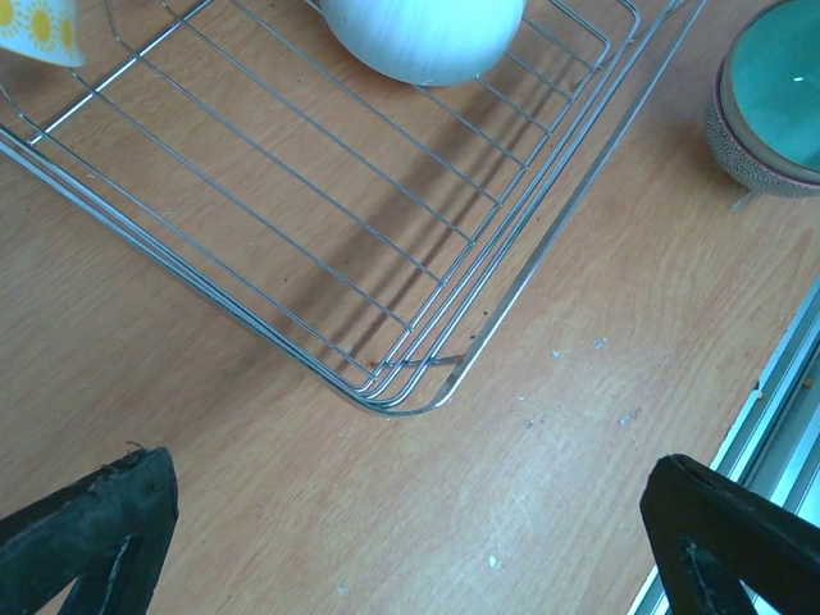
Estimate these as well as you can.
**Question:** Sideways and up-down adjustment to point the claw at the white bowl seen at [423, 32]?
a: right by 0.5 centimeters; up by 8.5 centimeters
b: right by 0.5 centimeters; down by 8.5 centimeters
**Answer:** a

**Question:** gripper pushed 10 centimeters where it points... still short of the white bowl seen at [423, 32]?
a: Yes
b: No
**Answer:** a

